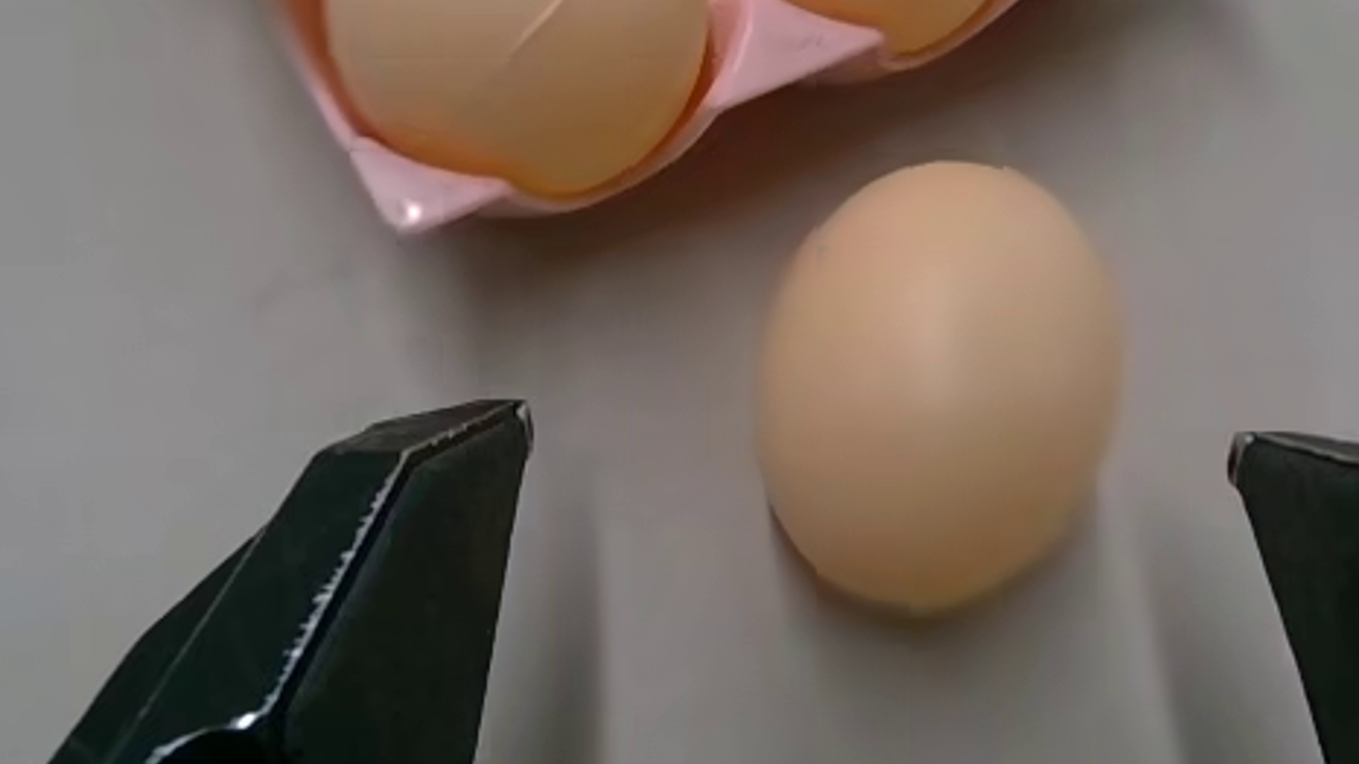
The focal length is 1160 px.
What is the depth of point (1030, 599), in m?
0.127
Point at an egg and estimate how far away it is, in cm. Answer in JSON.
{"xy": [943, 333], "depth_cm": 10.6}
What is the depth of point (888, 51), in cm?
13.4
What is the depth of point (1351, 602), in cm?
8.4
